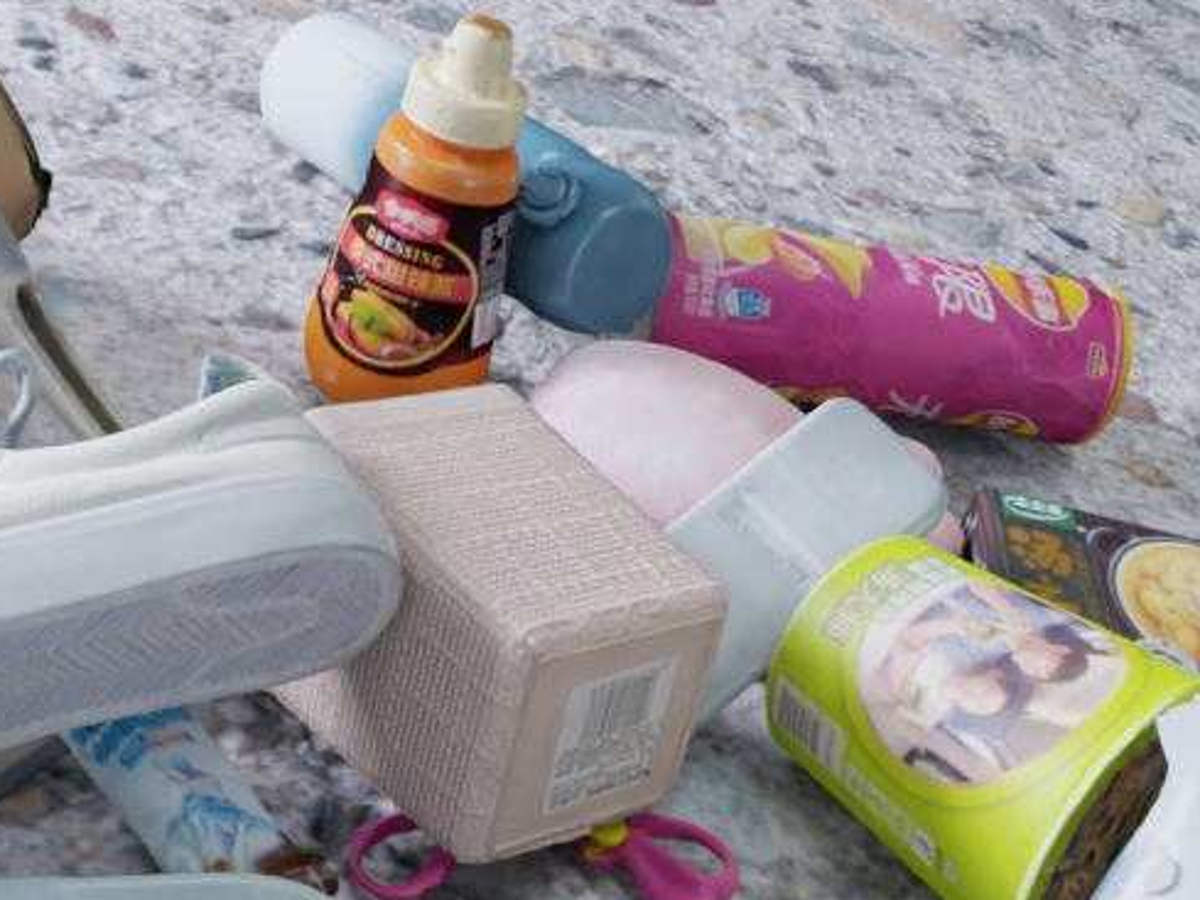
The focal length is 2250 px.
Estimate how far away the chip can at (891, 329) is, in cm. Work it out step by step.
Edge pixels: (662, 292), (1130, 370)
Actual size parallel to the image plane ~ 19.2 cm
Apparent size = sqrt((1130 - 662)**2 + (370 - 292)**2) = 474 px
Depth = focal length * actual size / apparent size = 2250 * 19.2 / 474 = 91.1 cm
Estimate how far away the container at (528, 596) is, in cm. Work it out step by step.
Edge pixels: (494, 385), (494, 862)
Actual size parallel to the image plane ~ 13.5 cm
Apparent size = 862 - 385 = 477 px
Depth = focal length * actual size / apparent size = 2250 * 13.5 / 477 = 63.7 cm
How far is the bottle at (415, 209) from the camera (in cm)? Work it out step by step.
Edge pixels: (477, 14), (380, 399)
Actual size parallel to the image plane ~ 13.7 cm
Apparent size = sqrt((477 - 380)**2 + (399 - 14)**2) = 397 px
Depth = focal length * actual size / apparent size = 2250 * 13.7 / 397 = 77.6 cm
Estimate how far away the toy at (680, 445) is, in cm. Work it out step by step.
Edge pixels: (587, 343), (730, 478)
Actual size parallel to the image plane ~ 7.0 cm
Apparent size = sqrt((730 - 587)**2 + (478 - 343)**2) = 197 px
Depth = focal length * actual size / apparent size = 2250 * 7.0 / 197 = 79.9 cm
